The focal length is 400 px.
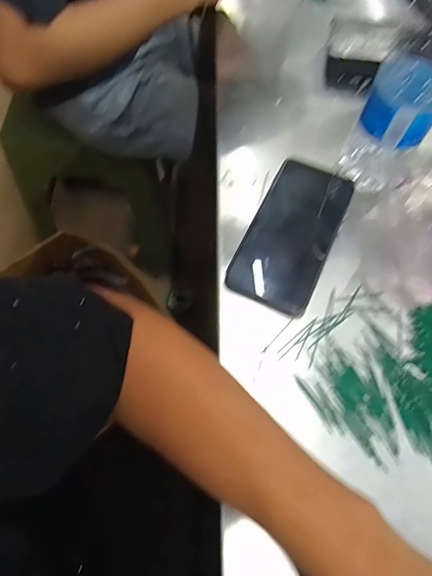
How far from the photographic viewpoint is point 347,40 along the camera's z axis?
51.2cm

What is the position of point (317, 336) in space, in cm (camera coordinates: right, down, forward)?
(8.9, 4.3, 35.2)

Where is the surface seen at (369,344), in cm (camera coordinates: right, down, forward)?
(13.3, 4.9, 34.9)

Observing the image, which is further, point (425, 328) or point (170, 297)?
point (170, 297)

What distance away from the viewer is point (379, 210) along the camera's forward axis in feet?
1.28

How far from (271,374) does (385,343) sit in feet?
0.34

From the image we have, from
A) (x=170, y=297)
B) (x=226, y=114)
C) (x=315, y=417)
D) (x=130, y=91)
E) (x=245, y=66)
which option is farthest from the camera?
(x=170, y=297)

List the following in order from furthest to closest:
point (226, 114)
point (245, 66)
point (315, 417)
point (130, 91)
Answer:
point (130, 91)
point (245, 66)
point (226, 114)
point (315, 417)

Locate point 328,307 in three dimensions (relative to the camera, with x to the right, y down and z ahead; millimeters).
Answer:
(102, 18, 364)

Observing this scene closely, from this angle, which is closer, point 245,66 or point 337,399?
point 337,399

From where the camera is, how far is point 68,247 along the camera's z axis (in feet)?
2.69

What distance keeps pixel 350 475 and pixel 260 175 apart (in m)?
0.29

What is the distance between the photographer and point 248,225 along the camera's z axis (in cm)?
38.8

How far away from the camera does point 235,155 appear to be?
17.27 inches

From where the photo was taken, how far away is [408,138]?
0.35m

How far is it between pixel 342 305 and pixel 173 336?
0.16 meters

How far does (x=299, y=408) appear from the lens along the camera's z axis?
0.33 m

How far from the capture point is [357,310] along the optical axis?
363 millimetres

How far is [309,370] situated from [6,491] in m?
0.27

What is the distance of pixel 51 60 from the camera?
1.570ft

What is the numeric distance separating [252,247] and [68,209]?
3.425 feet

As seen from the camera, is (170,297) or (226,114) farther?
(170,297)

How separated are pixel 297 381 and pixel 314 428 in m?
0.04
